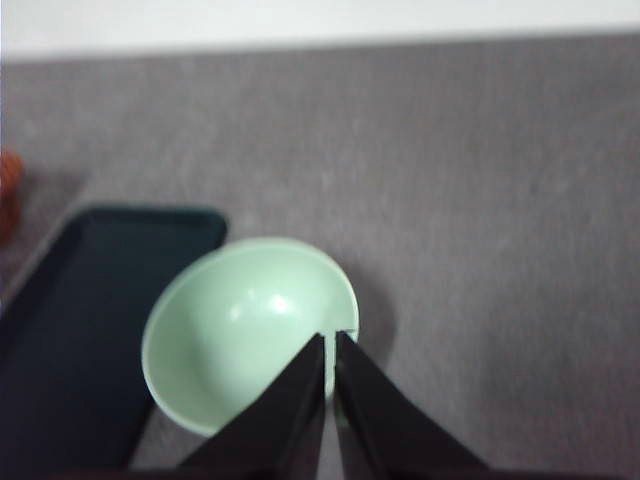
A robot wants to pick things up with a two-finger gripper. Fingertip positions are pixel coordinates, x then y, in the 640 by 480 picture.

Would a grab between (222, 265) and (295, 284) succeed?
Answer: No

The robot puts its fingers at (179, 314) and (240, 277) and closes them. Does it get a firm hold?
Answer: No

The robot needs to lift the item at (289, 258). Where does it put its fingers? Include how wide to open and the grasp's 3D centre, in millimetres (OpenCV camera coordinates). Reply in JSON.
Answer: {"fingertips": [[147, 452], [232, 380]], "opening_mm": 63, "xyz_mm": [-86, 111, 285]}

